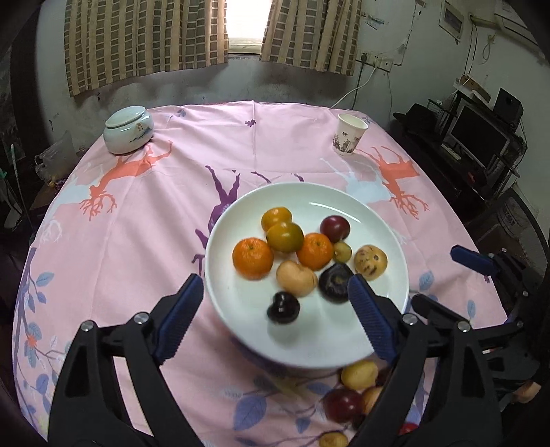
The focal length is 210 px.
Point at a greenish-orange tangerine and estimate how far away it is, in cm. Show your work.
Pixel: (284, 237)
Endpoints: (269, 245), (301, 230)
Apparent span = √((301 - 269)² + (245 - 230)²) = 35 px
Actual span ≈ 4.0 cm
Distance from the camera = focal length × actual span / apparent span = 210 × 4.0 / 35 = 24.0 cm
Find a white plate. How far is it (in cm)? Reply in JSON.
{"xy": [378, 220], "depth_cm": 29.2}
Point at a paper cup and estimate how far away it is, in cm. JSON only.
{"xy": [349, 139], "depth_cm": 42.5}
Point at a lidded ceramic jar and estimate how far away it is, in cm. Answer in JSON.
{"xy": [129, 129], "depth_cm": 35.9}
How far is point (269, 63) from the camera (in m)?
0.854
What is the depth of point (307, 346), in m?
0.193
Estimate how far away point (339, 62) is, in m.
0.775
